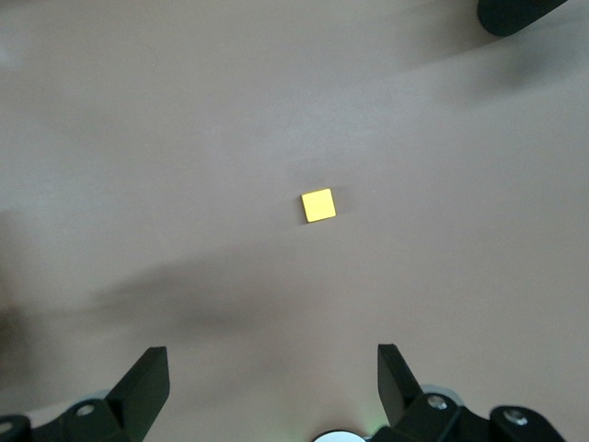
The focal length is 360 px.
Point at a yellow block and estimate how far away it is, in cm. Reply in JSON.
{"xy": [317, 203], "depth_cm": 63.0}
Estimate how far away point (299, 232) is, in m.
0.674
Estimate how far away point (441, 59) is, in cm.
64.0
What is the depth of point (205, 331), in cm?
69.4
